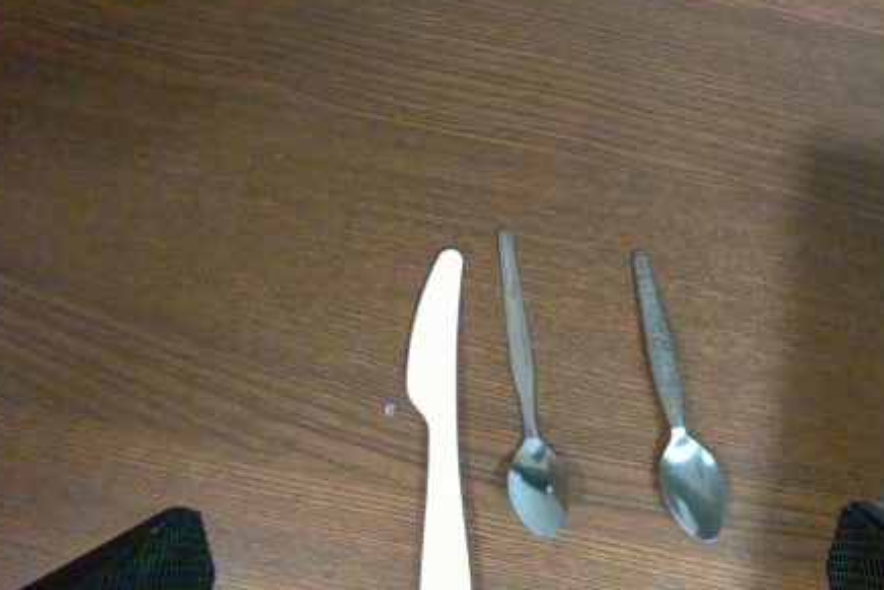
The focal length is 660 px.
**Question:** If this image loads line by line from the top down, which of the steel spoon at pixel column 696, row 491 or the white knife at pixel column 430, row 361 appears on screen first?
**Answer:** the white knife

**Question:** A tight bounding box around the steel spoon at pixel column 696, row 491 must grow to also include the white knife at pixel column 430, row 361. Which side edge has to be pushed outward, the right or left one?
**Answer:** left

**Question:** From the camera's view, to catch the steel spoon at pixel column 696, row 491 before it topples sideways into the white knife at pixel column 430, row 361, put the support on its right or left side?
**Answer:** left

